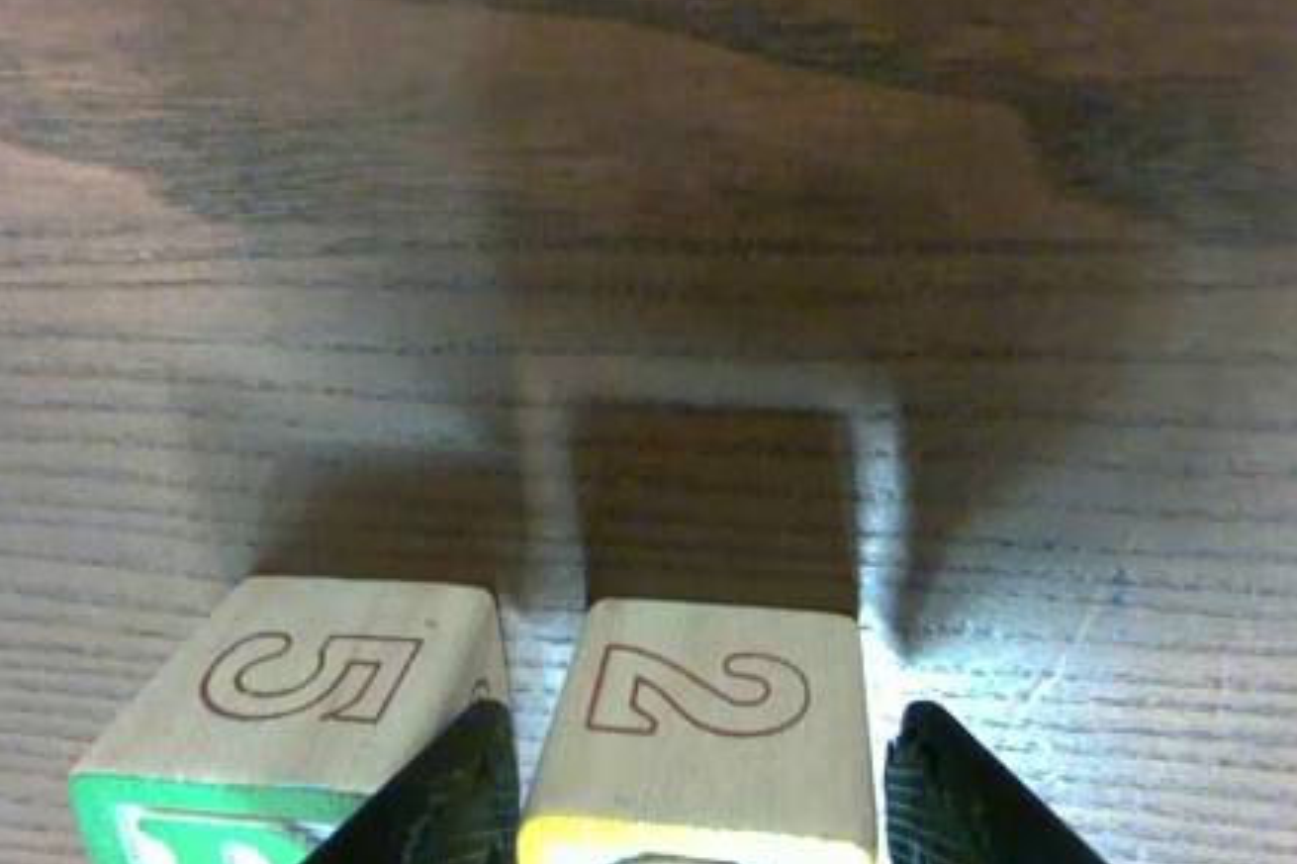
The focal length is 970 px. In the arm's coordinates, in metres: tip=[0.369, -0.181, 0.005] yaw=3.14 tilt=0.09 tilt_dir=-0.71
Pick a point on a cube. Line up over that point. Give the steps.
Cube: pixel (324, 669)
Where the gripper would land: (682, 758)
Gap right in the image ≈ -0.034 m
Gap up in the image ≈ 0.010 m
Image right, in the arm's axes = (cos(yaw), sin(yaw)) = (cos(3.14), sin(3.14)) = (-1.000, 0.002)
Image up, in the arm's axes = (-sin(yaw), cos(yaw)) = (-0.002, -1.000)
Move = gap right * image right + gap up * image up = -0.034 * (-1.000, 0.002) + 0.010 * (-0.002, -1.000) = (0.034, -0.010) m
Target = tip + move = (0.369, -0.181) + (0.034, -0.010) = (0.403, -0.191) m
Length of the move = sqrt(0.034^2 + (-0.010)^2) = 0.035 m
Lined up before moving (within 0.02 m)? 0.035 >= 0.02, so no
